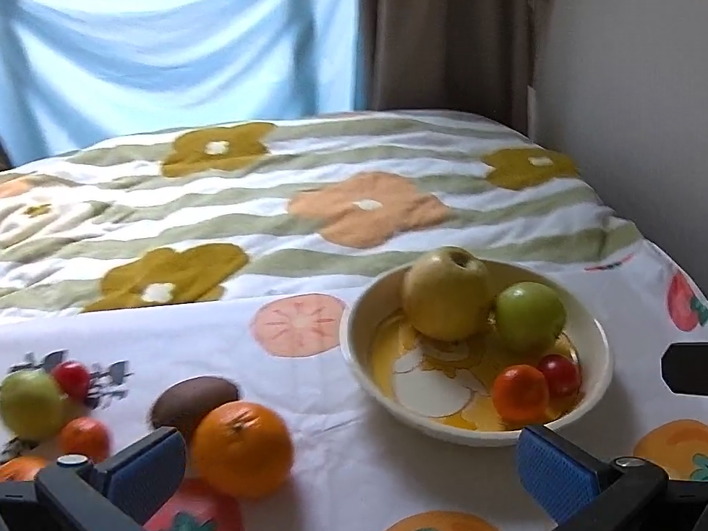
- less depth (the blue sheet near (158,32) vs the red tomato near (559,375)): The red tomato.
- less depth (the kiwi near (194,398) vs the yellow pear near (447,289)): The kiwi.
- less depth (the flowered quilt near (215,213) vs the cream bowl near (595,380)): The cream bowl.
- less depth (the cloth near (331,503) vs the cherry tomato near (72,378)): The cloth.
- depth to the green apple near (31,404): 33.1 cm.
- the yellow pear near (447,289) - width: 7.0 cm.
